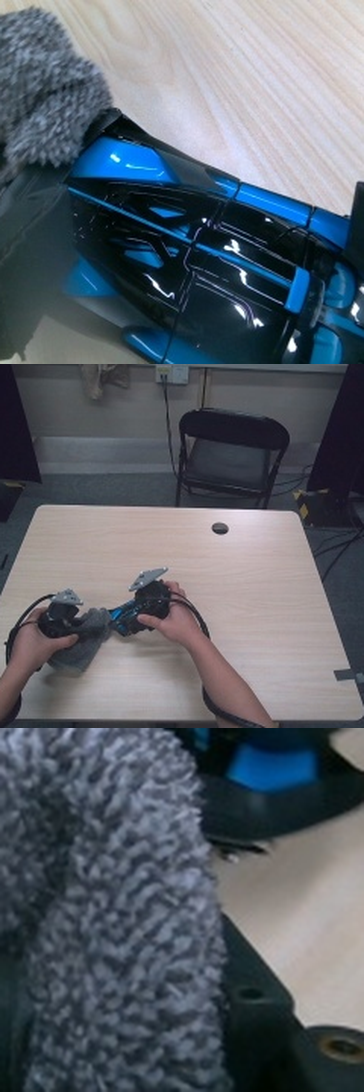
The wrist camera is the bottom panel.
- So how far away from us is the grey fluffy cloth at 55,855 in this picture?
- Approximately 76 mm.
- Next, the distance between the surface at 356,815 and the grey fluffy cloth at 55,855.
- Approximately 114 mm.
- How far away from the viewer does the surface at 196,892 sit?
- Approximately 73 mm.
